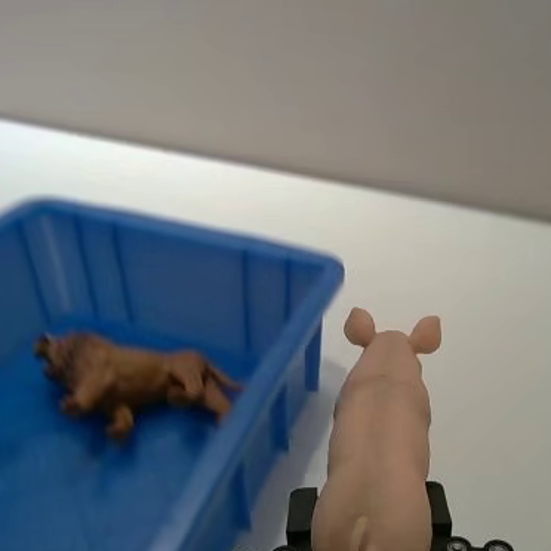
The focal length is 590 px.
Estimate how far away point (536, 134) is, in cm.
48.0
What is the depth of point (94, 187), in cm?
49.8
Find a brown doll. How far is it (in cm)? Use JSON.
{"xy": [110, 378], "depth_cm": 27.6}
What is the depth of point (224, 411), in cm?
29.6
